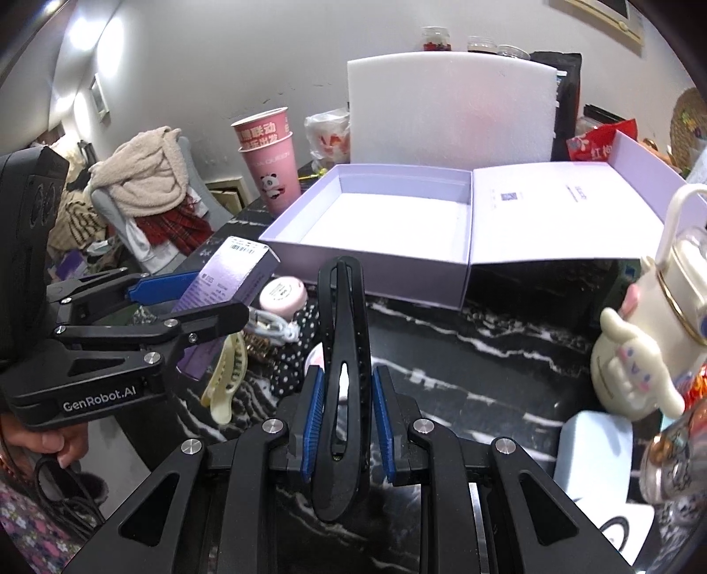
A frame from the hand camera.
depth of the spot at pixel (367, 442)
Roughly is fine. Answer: 104 millimetres
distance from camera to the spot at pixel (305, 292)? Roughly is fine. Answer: 278 millimetres
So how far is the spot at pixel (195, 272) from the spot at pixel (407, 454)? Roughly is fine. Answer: 169 millimetres
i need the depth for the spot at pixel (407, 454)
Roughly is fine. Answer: 66 millimetres
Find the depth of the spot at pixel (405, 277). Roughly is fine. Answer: 246 millimetres
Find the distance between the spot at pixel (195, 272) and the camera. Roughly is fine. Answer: 165 millimetres
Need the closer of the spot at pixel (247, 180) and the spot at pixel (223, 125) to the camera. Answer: The spot at pixel (223, 125)
